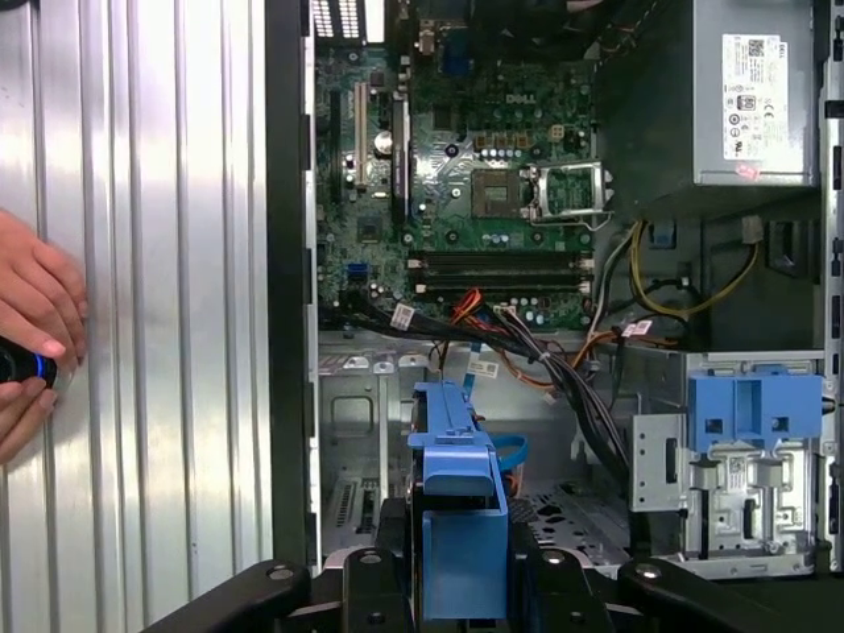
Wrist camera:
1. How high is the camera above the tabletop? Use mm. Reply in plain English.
It's 469 mm up.
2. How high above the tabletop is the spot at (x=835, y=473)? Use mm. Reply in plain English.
It's 157 mm up.
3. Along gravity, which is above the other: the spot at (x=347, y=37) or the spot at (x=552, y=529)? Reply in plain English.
The spot at (x=552, y=529) is higher.
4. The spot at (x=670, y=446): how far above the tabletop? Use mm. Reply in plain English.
It's 157 mm up.
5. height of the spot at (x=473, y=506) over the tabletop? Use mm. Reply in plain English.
It's 339 mm up.
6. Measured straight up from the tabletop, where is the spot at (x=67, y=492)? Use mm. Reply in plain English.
It's 0 mm up.
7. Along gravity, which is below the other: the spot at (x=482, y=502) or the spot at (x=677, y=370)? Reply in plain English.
It's the spot at (x=677, y=370).
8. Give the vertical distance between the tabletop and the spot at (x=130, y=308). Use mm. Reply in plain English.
It's 0 mm up.
